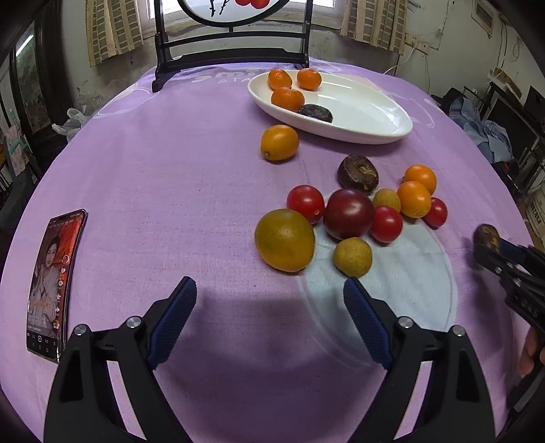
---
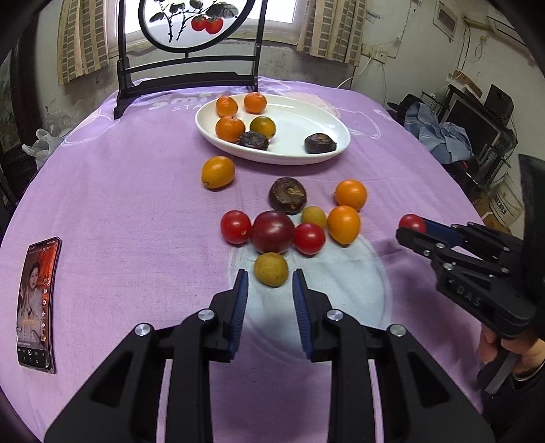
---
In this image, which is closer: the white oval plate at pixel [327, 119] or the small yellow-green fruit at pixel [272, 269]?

The small yellow-green fruit.

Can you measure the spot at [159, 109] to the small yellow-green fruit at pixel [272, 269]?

41.9 centimeters.

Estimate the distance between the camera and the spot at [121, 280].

15.2 centimeters.

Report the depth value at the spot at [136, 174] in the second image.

23.5 centimeters.

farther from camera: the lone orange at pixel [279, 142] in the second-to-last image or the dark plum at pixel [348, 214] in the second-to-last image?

The lone orange.

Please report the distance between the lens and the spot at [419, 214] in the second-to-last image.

15.5 centimeters.

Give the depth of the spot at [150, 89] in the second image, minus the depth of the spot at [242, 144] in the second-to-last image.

16.7 centimeters.

